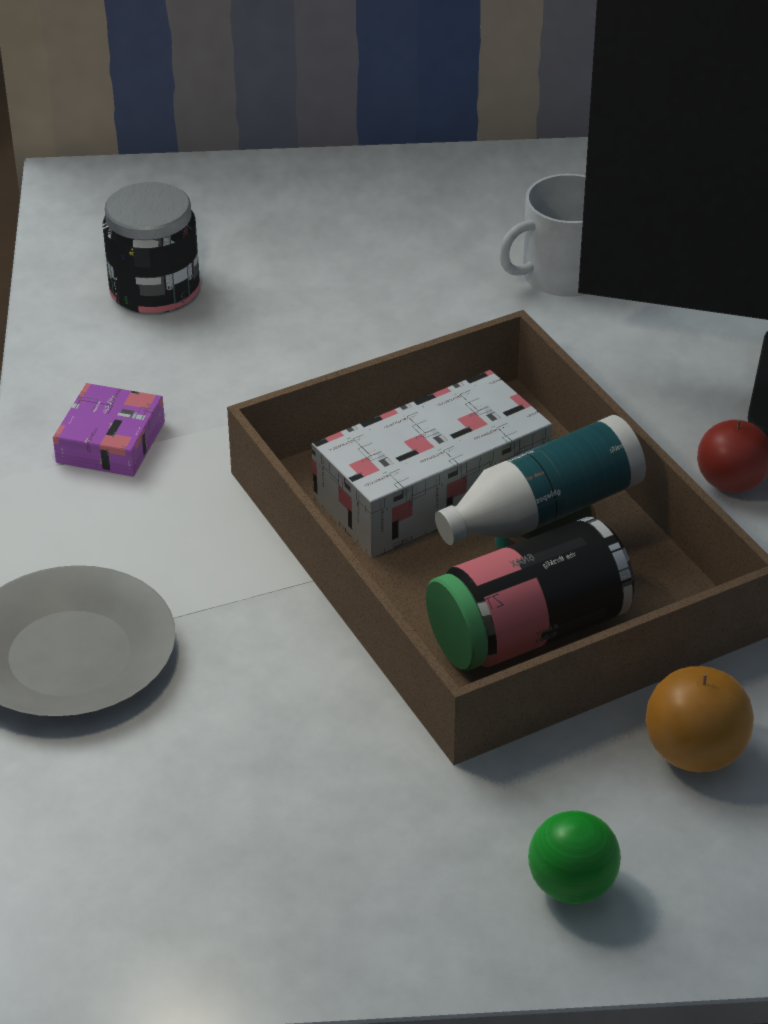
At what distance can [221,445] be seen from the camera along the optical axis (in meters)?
2.02

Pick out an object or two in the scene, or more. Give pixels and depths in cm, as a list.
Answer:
- jar (530,594): 175.4 cm
- ball (574,857): 157.6 cm

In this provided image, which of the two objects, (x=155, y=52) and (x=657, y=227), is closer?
(x=657, y=227)

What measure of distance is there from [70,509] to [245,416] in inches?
6.84

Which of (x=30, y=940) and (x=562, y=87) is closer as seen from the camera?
(x=30, y=940)

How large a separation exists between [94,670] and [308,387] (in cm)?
33.4

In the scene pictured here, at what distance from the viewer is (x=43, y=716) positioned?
176.3 centimetres

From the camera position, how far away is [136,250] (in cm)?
211.6

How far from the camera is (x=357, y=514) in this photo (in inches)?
74.29

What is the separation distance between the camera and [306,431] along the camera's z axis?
1992mm

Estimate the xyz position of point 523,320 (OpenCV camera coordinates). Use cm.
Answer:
(12.7, -17.5, 203.4)

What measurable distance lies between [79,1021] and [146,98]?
3.696 ft

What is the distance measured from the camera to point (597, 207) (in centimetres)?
200.4

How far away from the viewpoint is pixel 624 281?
2048 mm

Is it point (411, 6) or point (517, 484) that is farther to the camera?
point (411, 6)

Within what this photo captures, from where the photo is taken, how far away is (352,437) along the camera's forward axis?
1.92 meters

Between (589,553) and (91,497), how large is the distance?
462 mm

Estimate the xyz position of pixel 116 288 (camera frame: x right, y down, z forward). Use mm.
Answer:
(-259, -217, 2162)
